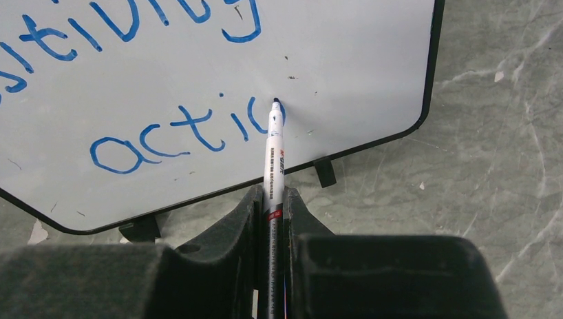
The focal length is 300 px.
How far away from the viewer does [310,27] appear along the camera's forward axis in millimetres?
157

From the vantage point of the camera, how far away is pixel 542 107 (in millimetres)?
257

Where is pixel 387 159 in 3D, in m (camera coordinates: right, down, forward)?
(0.093, 0.000, 0.260)

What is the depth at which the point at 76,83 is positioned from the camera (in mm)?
155

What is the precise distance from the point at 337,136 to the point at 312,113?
3.1cm

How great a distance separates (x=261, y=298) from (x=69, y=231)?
0.21 meters

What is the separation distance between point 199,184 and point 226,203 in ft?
0.14

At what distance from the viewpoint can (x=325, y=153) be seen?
0.23m

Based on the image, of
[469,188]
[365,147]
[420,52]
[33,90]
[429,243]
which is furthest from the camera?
[469,188]

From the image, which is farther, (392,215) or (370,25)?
(392,215)

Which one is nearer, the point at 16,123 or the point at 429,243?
the point at 429,243

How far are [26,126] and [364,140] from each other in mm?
213

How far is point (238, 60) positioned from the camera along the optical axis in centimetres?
16.3

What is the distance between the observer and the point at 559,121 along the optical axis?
10.05 inches

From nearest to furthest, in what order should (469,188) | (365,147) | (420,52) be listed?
(420,52) → (365,147) → (469,188)

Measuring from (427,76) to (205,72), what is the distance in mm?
140

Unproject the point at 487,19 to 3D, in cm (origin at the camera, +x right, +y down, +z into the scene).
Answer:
(19.0, -12.9, 26.8)

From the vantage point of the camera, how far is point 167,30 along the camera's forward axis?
145mm

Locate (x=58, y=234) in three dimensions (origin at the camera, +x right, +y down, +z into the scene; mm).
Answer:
(-199, 67, 269)

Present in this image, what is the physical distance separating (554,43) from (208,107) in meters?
0.31

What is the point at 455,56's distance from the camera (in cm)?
26.6

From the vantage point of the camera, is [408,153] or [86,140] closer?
[86,140]

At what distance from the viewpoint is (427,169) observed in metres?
0.26
